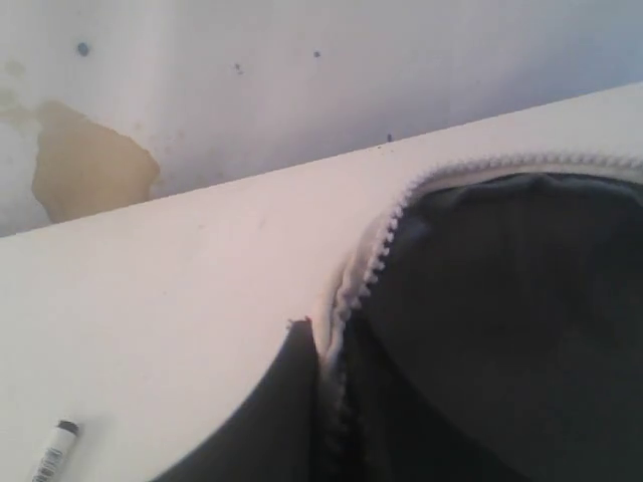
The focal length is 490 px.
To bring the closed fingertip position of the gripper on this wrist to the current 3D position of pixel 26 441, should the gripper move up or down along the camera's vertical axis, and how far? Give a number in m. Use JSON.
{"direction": "down", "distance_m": 0.118}

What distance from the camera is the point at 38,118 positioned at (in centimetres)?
40.6

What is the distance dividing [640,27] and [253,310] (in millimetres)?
502

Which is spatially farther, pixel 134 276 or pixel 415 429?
pixel 134 276

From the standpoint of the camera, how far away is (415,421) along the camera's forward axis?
0.246ft

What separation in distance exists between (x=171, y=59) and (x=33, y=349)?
252 mm

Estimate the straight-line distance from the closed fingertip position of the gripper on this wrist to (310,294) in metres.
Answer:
0.283

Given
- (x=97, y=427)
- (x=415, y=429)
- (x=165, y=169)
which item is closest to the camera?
(x=415, y=429)

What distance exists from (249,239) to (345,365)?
0.361 metres

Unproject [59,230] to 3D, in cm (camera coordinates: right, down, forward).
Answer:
(-24.7, 1.1, 47.4)

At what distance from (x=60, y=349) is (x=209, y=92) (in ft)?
0.794

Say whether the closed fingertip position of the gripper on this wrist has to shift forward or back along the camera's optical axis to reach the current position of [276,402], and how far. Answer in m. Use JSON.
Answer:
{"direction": "back", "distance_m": 0.039}

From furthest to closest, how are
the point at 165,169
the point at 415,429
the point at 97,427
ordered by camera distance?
the point at 165,169 > the point at 97,427 > the point at 415,429

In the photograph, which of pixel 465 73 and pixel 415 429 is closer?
pixel 415 429

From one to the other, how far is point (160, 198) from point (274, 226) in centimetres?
12.7

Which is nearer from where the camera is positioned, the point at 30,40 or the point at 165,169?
the point at 30,40

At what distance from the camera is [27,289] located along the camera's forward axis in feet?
1.402

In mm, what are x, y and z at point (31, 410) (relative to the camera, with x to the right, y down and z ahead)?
(-203, 135, 352)

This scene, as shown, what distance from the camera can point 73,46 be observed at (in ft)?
1.215

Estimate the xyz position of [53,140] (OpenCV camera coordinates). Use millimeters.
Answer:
(-228, -67, 427)

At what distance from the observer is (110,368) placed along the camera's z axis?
1.214 feet

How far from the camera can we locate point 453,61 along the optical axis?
50.0 cm

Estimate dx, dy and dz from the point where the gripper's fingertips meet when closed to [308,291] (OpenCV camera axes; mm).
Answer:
(-11, 28, 284)

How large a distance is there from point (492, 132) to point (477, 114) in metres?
0.052

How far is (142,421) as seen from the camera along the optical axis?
0.340 metres

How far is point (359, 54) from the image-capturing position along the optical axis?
0.459 metres

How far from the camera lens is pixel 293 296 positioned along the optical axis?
1.314 ft
